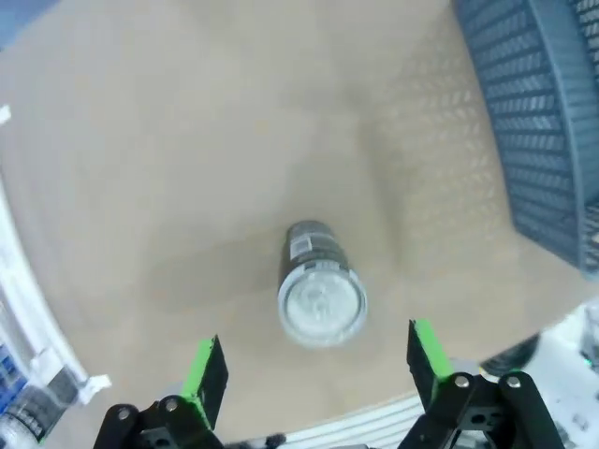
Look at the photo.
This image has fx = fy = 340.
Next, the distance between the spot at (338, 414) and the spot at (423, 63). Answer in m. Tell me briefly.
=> Taking depth into account, the spot at (338, 414) and the spot at (423, 63) are 0.423 m apart.
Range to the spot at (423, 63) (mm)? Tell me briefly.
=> Along the camera's viewing axis, the spot at (423, 63) is 294 mm out.
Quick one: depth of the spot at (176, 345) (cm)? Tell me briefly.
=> In this image, the depth of the spot at (176, 345) is roughly 35.7 cm.
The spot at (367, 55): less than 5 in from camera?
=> Nope.
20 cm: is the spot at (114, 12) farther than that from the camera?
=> Yep.
